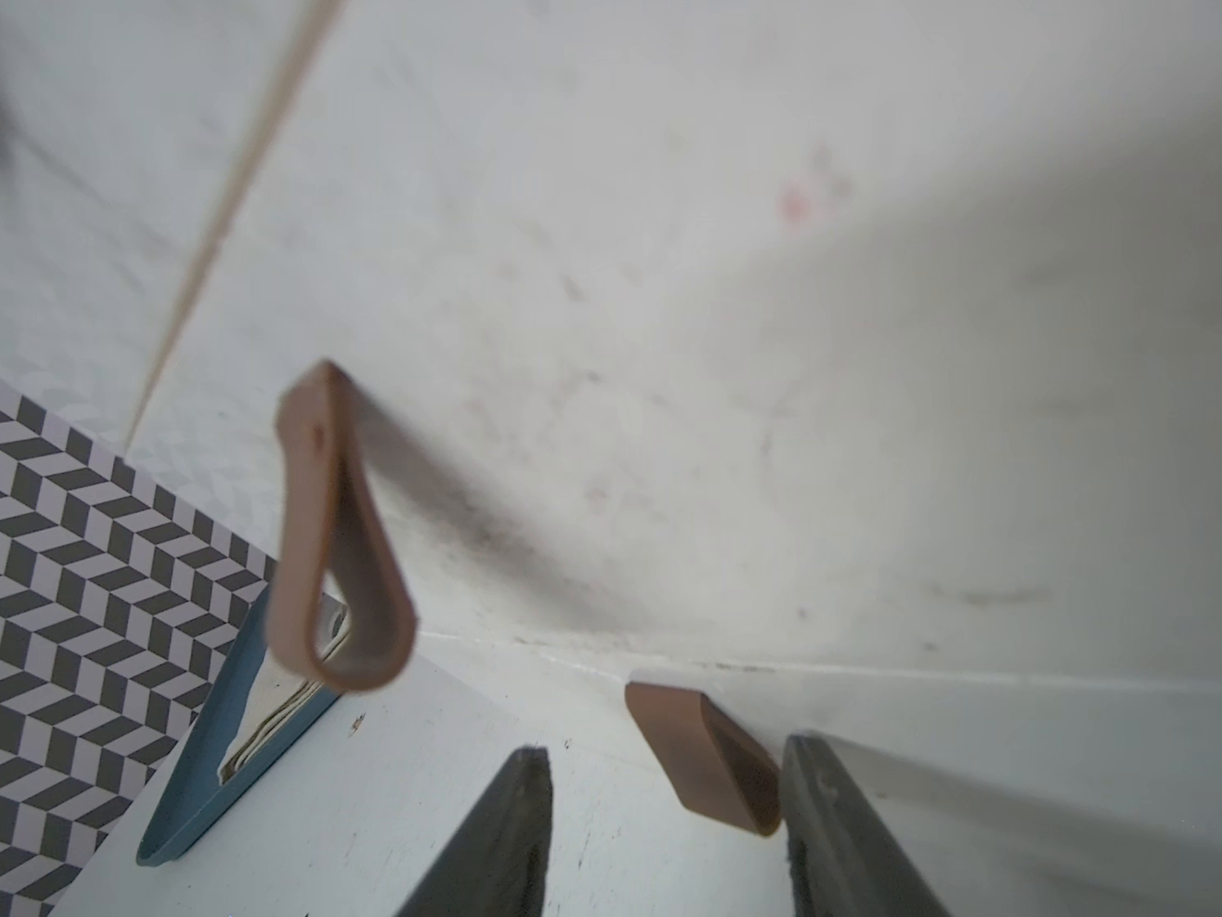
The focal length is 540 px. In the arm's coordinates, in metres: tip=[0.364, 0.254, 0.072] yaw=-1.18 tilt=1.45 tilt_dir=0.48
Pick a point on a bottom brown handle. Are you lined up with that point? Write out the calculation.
Bottom brown handle: pixel (706, 759)
Where the gripper would land if it went straight down: (632, 759)
Offset right in the picture ≈ 0.007 m
Offset up in the picture ≈ 0.004 m
Picture right, in the arm's axes = (cos(yaw), sin(yaw)) = (cos(-1.18), sin(-1.18)) = (0.381, -0.925)
Picture up, in the arm's axes = (-sin(yaw), cos(yaw)) = (0.925, 0.381)
Move = offset right · picture right + offset up · picture up = 0.007 · (0.381, -0.925) + 0.004 · (0.925, 0.381) = (0.006, -0.005) m
New position = tip + move = (0.364, 0.254) + (0.006, -0.005) = (0.370, 0.249) m
Length of the move = √(0.006² + (-0.005)²) = 0.008 m
Lined up (within 0.02 m)? 0.008 < 0.02, so yes
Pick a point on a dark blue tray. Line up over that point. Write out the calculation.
Dark blue tray: pixel (203, 775)
Where the gripper would land if it went straight down: (632, 759)
Offset right in the picture ≈ -0.399 m
Offset up in the picture ≈ 0.129 m, ignoring height (the point only appears below the landing spot because of the viewpoint)
Picture right, in the arm's axes = (cos(yaw), sin(yaw)) = (cos(-1.18), sin(-1.18)) = (0.381, -0.925)
Picture up, in the arm's axes = (-sin(yaw), cos(yaw)) = (0.925, 0.381)
Move = offset right · picture right + offset up · picture up = -0.399 · (0.381, -0.925) + 0.129 · (0.925, 0.381) = (-0.033, 0.418) m
New position = tip + move = (0.364, 0.254) + (-0.033, 0.418) = (0.331, 0.672) m
Length of the move = √((-0.033)² + 0.418²) = 0.419 m
Lined up already (within 0.02 m)? 0.419 ≥ 0.02, so no
